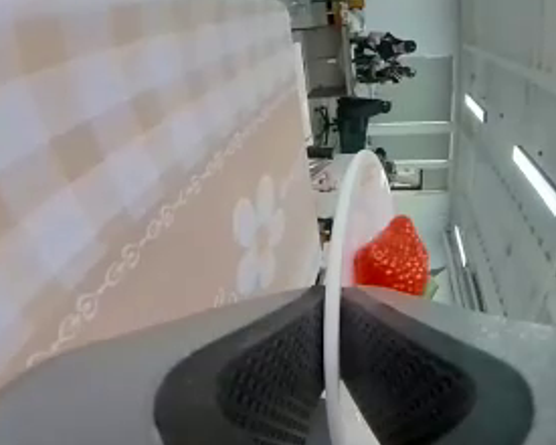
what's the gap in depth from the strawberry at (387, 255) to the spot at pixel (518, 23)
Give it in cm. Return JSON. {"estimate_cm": 224}
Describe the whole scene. A gripper with dark ridged pads is at the edge of a white plate that has a red strawberry on it. A beige and white checked cloth with a flower design covers the surface beside it. The view is turned sideways, and a room with bright ceiling lights and assorted equipment is in the background.
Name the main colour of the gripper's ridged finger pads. The ridged finger pads are black.
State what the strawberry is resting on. The strawberry is on a white plate.
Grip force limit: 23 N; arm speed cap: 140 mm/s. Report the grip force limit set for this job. The grip force limit is 23 N.
